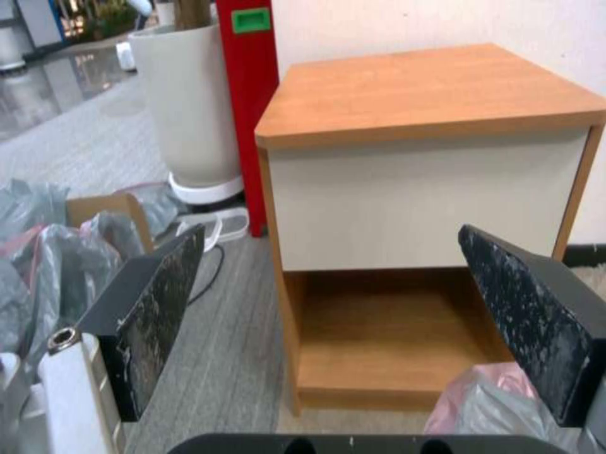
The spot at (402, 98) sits 40cm from the camera.
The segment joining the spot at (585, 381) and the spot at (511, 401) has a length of 23cm.
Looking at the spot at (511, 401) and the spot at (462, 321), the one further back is the spot at (462, 321).
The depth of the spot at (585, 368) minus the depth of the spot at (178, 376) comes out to -62cm.
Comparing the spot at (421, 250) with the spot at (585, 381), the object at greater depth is the spot at (421, 250).
